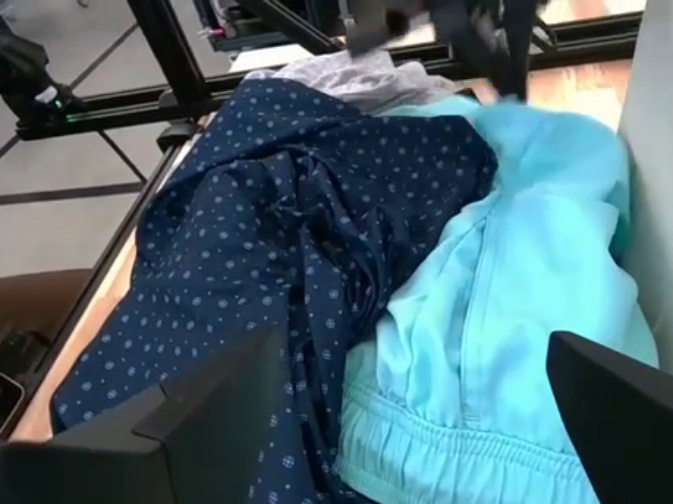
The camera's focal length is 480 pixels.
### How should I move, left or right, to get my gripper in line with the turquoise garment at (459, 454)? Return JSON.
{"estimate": "right"}

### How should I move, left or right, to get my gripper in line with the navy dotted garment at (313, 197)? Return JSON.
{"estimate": "left"}

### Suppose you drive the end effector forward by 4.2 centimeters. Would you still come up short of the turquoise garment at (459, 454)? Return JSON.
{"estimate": true}

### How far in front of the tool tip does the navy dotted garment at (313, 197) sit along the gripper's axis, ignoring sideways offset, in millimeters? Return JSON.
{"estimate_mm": 210}

